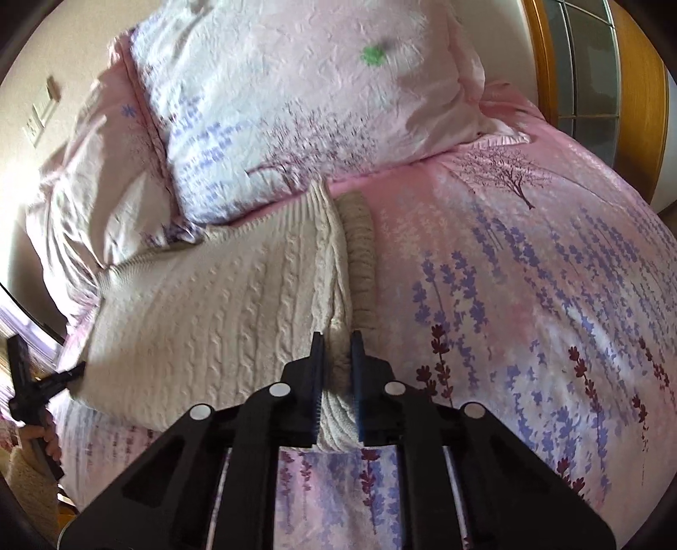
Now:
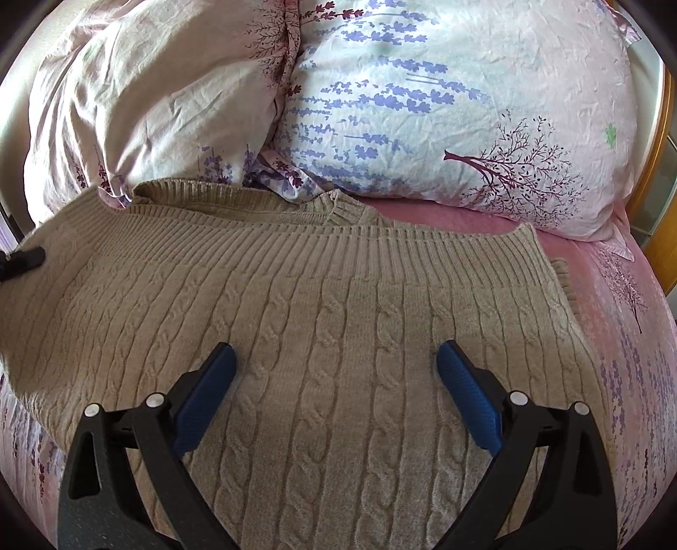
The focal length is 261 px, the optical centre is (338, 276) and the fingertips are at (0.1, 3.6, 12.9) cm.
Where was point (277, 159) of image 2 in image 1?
[181, 220]
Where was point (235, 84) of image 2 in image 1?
[140, 193]
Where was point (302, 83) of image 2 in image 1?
[172, 172]
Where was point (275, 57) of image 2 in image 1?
[153, 164]
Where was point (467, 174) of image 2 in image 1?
[266, 175]
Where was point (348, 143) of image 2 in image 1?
[203, 196]
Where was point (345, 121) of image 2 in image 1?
[195, 185]
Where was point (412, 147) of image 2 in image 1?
[229, 180]
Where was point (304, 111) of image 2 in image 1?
[179, 188]
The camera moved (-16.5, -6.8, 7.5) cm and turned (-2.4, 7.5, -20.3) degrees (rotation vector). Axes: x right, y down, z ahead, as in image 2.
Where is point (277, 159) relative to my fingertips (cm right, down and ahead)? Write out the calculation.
Same point in image 1: (181, 220)
Lens distortion: too large to triangulate
Estimated depth ≈ 20.6 cm
Right of the camera ≈ -5.3 cm
Down from the camera ≈ -10.2 cm
Offset = (right, down, depth) - fingertips = (-5.3, -10.2, 20.6) - (0.1, 3.6, 12.9) = (-5.4, -13.8, 7.7) cm
Between the fingers? no
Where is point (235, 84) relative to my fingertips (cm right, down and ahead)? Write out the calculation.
Same point in image 1: (140, 193)
Lens distortion: too large to triangulate
Estimated depth ≈ 15.0 cm
Right of the camera ≈ -8.0 cm
Down from the camera ≈ -14.9 cm
Offset = (right, down, depth) - fingertips = (-8.0, -14.9, 15.0) - (0.1, 3.6, 12.9) = (-8.1, -18.5, 2.1) cm
Between the fingers? no
